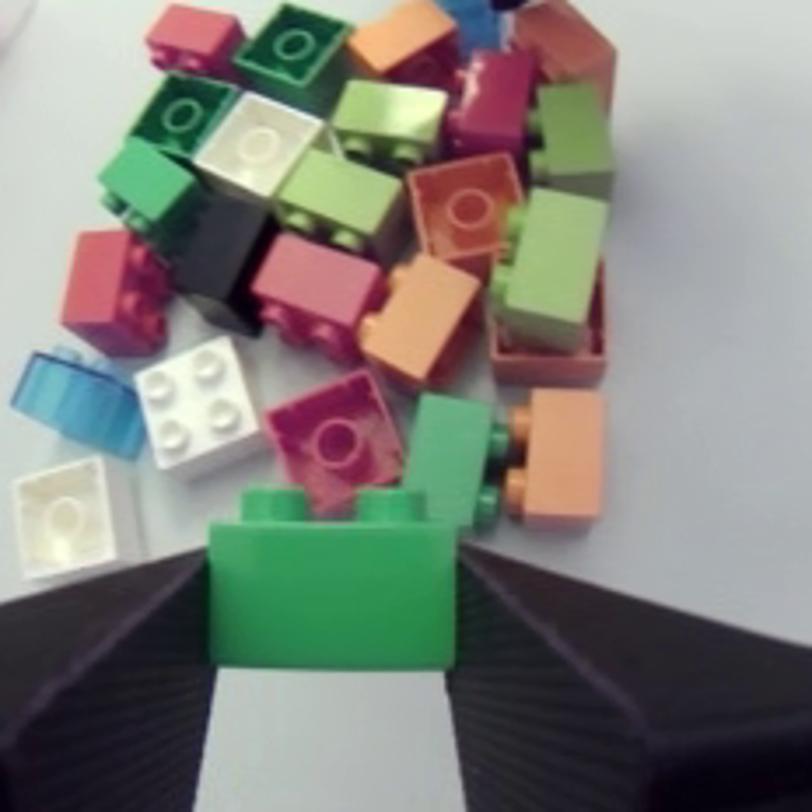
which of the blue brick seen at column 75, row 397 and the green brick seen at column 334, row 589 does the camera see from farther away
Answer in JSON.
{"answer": "blue brick"}
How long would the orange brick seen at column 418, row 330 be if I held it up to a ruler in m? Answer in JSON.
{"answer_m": 0.033}
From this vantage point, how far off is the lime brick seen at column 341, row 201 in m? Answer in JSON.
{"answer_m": 0.222}
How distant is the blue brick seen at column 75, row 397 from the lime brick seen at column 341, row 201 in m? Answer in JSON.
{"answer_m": 0.095}
